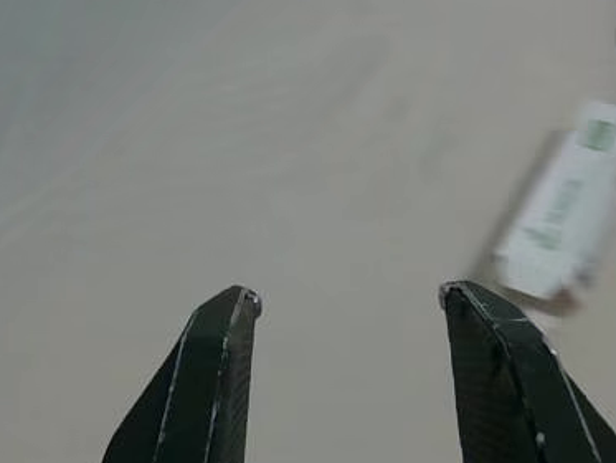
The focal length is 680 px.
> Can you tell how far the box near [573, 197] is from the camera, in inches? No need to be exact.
Roughly 12 in
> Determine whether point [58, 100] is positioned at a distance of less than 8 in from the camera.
No
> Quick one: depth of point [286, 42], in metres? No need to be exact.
Roughly 0.49 m
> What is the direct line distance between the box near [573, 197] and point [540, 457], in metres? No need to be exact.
Roughly 0.26 m
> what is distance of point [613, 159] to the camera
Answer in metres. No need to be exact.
Roughly 0.33 m
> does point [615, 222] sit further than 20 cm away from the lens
Yes
